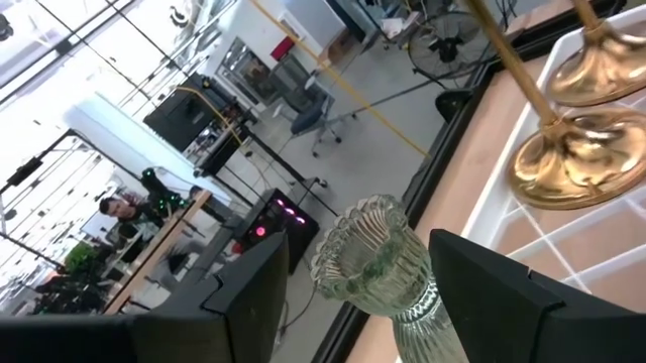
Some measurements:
Determine if the end effector, advanced 7 cm along its pointing direction, would still be short of the tall brass holder near (577, 164). nope
Along the approach direction, how far is the gold stem near (512, 62) past the fingertips? roughly 5.9 cm
left or right to line up w/ the tall brass holder near (577, 164)? right
Alignment to the gold stem near (512, 62), two components please: lateral and vertical. right 7.3 cm and up 5.8 cm
Point the gripper at the tall brass holder near (577, 164): going by the camera picture, up or down? up
